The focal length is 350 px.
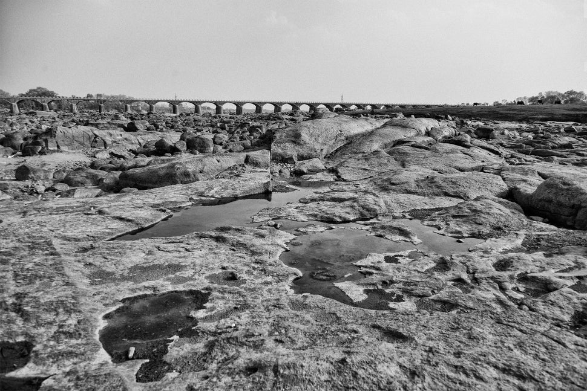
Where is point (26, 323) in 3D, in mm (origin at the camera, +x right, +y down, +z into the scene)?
(-2769, 1330, 3584)

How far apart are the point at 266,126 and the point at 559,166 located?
19.1m

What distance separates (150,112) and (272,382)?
200 ft

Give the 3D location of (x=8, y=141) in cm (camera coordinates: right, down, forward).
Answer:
(-1254, -240, 1523)

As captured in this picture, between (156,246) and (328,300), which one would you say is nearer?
(328,300)

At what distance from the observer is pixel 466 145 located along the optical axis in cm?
1391

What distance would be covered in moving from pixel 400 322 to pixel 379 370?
0.94 meters

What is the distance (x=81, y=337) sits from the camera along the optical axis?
3.47 m

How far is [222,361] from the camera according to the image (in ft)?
10.4

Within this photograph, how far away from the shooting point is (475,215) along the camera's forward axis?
7.37 m

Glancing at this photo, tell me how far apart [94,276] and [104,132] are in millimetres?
15915

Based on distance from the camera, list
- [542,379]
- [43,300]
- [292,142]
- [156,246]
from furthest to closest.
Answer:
[292,142]
[156,246]
[43,300]
[542,379]

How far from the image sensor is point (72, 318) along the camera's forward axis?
3744mm

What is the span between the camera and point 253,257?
5570mm

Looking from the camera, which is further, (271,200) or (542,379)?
(271,200)

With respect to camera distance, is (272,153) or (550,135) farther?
(550,135)

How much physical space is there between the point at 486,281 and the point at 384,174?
21.0 feet

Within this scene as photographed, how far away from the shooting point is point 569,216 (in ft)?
23.4

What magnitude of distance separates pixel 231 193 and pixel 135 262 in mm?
4597

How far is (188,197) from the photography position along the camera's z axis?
29.5ft

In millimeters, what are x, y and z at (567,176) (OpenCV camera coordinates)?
(6752, -476, 8508)

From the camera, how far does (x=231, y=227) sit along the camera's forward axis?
21.7ft

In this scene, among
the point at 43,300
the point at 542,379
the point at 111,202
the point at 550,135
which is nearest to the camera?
the point at 542,379
